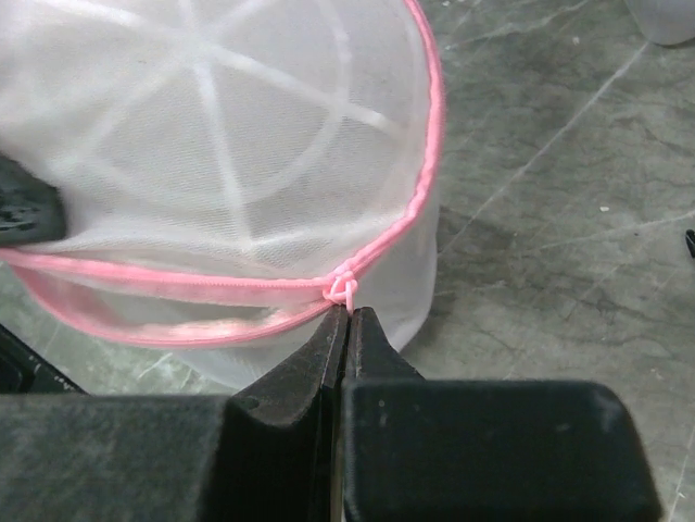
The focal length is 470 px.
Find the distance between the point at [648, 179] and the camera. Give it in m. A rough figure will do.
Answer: It's roughly 0.24 meters from the lens.
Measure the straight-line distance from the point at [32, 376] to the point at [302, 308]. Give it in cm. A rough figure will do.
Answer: My estimate is 36 centimeters.
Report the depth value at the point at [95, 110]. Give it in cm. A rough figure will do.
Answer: It's about 13 centimeters away.
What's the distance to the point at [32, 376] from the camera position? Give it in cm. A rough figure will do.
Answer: Close to 40 centimeters.
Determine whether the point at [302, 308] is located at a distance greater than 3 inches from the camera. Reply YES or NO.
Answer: YES
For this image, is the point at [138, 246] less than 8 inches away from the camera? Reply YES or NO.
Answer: YES
